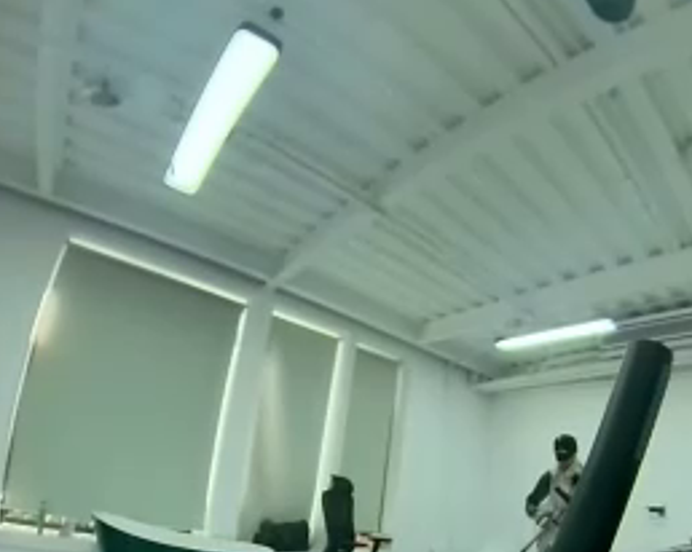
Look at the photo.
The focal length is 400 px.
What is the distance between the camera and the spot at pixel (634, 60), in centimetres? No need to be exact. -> About 147 centimetres.
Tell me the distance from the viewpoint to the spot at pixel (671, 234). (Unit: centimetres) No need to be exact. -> The camera is 246 centimetres from the spot at pixel (671, 234).
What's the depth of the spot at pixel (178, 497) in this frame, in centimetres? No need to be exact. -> The depth is 304 centimetres.
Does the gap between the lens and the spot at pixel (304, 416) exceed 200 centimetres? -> Yes.
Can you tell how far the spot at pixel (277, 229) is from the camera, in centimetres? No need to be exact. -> It's 354 centimetres away.
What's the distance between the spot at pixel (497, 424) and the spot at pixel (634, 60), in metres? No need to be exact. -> I'd say 4.53 metres.
